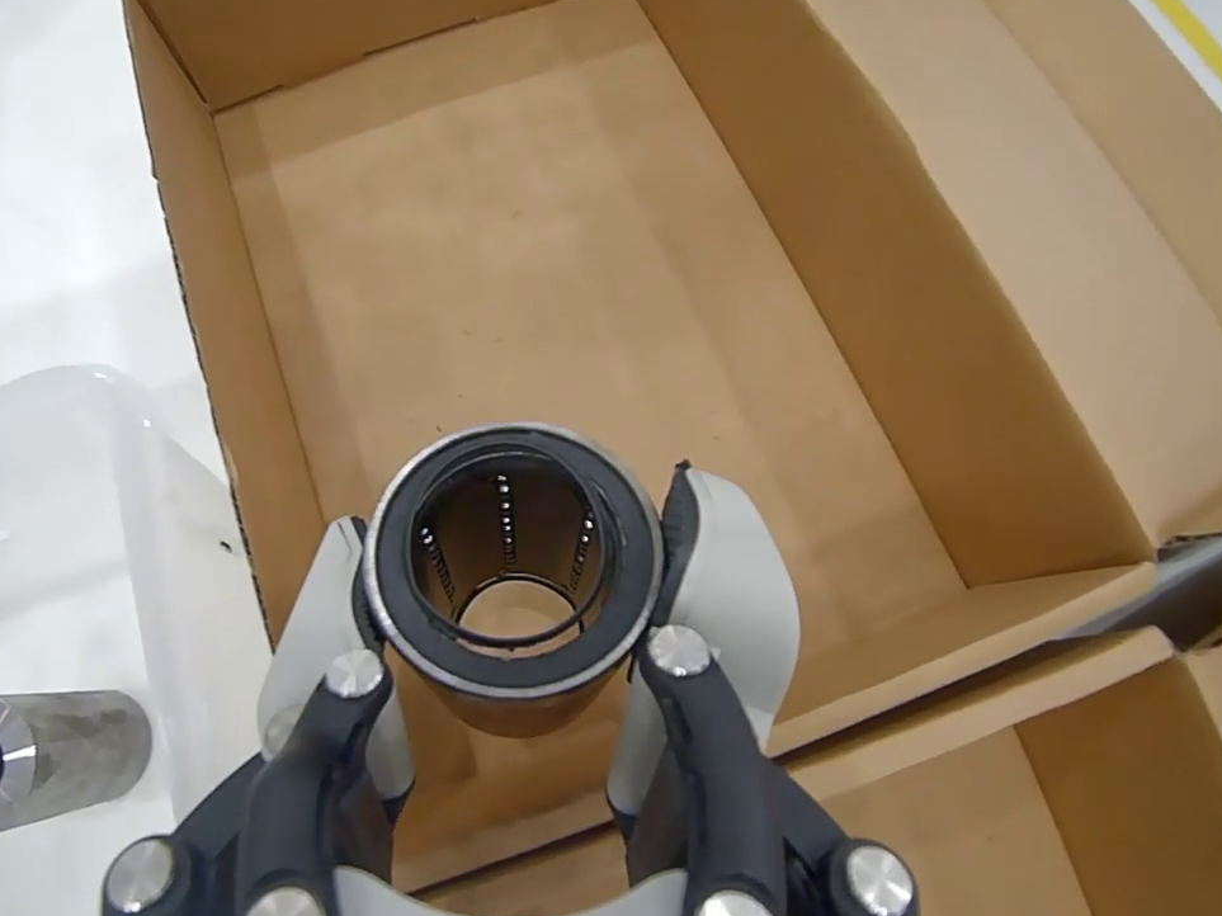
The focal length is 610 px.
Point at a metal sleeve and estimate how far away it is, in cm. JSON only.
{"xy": [32, 761], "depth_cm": 15.5}
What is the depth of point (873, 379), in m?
0.206
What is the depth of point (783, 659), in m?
0.093
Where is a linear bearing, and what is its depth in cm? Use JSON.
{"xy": [519, 670], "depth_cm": 9.7}
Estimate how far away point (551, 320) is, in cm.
22.7
